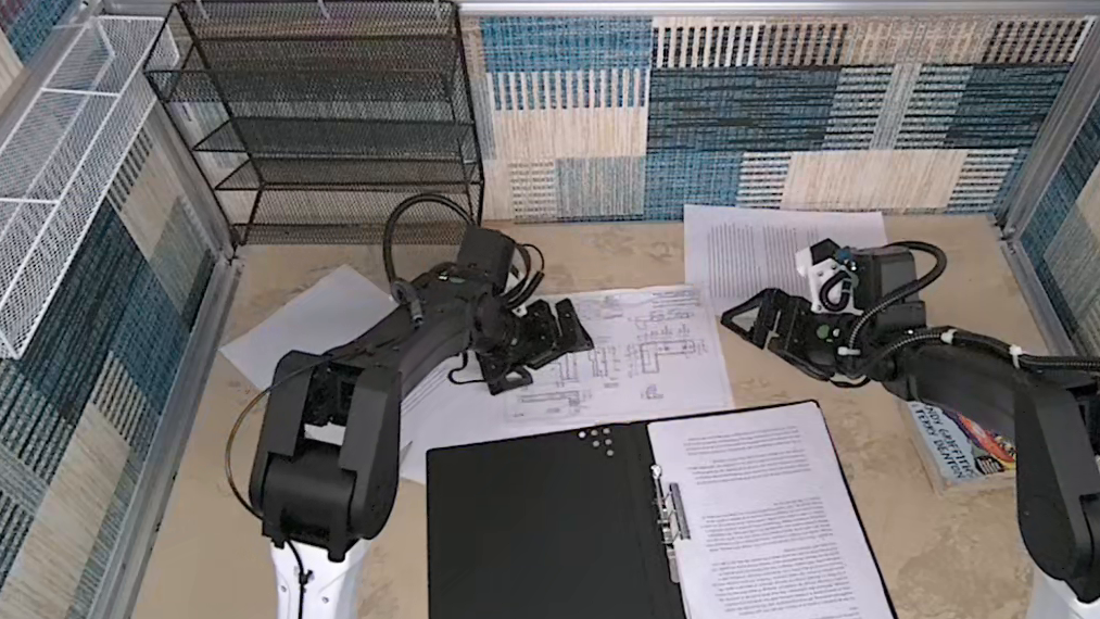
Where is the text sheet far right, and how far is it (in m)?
(778, 566), 0.904 m
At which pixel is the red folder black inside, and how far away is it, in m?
(498, 601), 0.875 m
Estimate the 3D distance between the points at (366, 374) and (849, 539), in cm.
59.5
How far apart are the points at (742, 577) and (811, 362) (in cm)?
24.7
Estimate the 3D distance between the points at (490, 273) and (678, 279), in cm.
37.7
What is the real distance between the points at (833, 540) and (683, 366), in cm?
28.2
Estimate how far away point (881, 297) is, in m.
0.809
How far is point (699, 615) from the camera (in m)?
0.861
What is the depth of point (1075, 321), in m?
1.133
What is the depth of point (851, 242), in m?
0.935
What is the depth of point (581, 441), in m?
1.003
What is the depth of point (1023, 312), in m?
1.132
